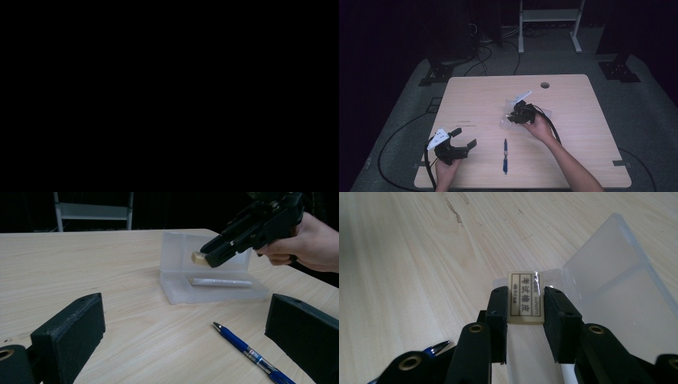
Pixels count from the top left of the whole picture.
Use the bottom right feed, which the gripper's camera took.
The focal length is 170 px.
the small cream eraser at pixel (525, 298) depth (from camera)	9.0 cm
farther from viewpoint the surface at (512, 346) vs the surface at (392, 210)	the surface at (392, 210)
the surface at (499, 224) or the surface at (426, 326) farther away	the surface at (499, 224)
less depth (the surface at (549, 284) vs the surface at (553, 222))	the surface at (549, 284)
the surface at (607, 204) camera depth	24.6 cm
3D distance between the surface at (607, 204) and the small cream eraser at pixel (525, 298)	24.0 cm
